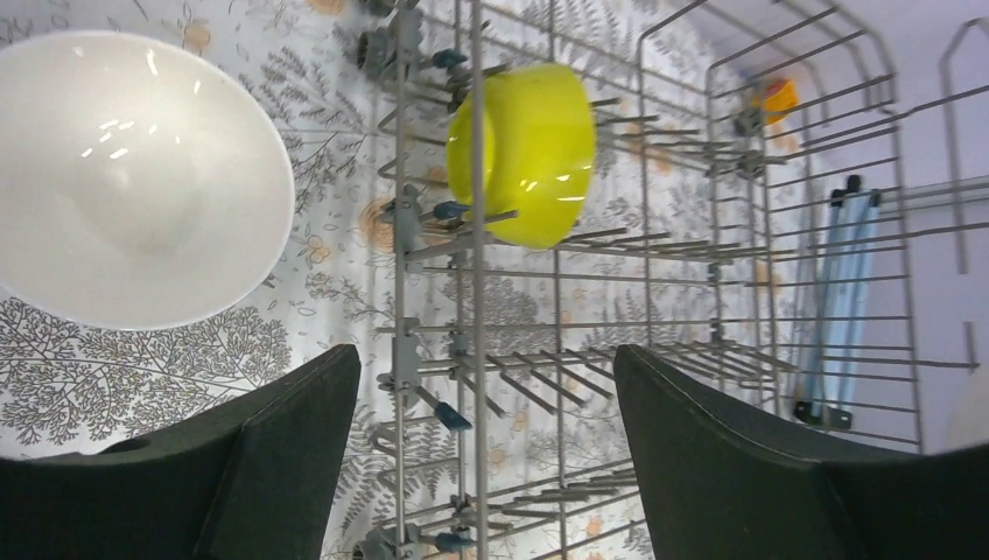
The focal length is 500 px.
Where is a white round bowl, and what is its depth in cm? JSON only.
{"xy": [149, 186], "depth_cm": 24.8}
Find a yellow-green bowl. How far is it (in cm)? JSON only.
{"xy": [537, 123], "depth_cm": 26.3}
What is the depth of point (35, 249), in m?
0.199
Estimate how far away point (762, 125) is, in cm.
62.1
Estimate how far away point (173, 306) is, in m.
0.209
